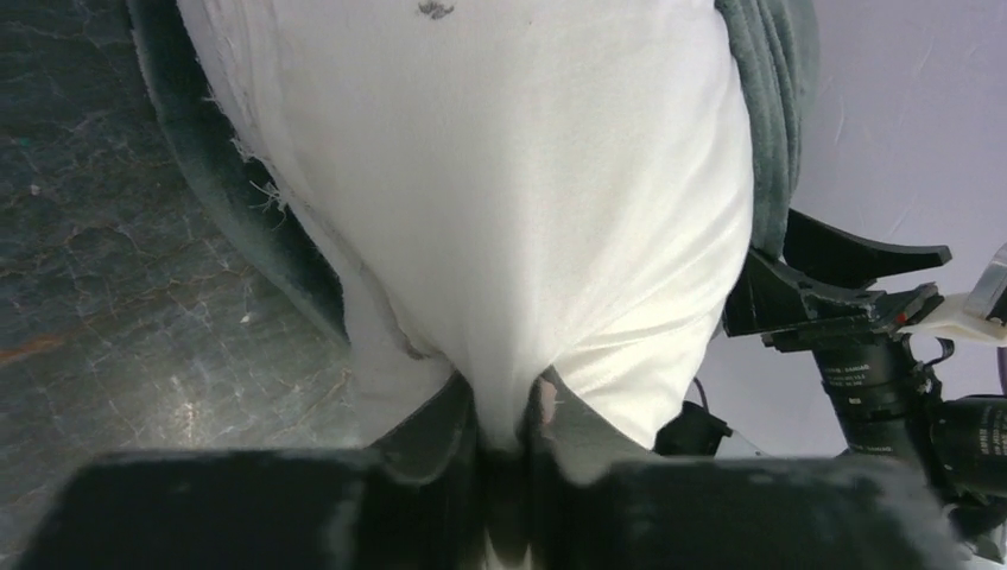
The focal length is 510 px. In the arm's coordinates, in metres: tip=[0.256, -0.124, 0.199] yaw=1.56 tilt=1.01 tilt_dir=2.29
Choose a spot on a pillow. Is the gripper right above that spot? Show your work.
Pillow: at (511, 178)
Spot straight below the gripper: (226, 257)
Offset right in the picture ≈ 0.002 m
Offset up in the picture ≈ 0.049 m
Picture right, in the arm's axes = (cos(yaw), sin(yaw)) = (cos(1.56), sin(1.56)) = (0.011, 1.000)
Picture up, in the arm's axes = (-sin(yaw), cos(yaw)) = (-1.000, 0.011)
Move = offset right × picture right + offset up × picture up = 0.002 × (0.011, 1.000) + 0.049 × (-1.000, 0.011) = (-0.049, 0.003) m
Goal = tip + move = (0.256, -0.124) + (-0.049, 0.003) = (0.207, -0.121) m
Length of the move = √((-0.049)² + 0.003²) = 0.049 m
Lined up (within 0.02 m)? 0.049 ≥ 0.02, so no
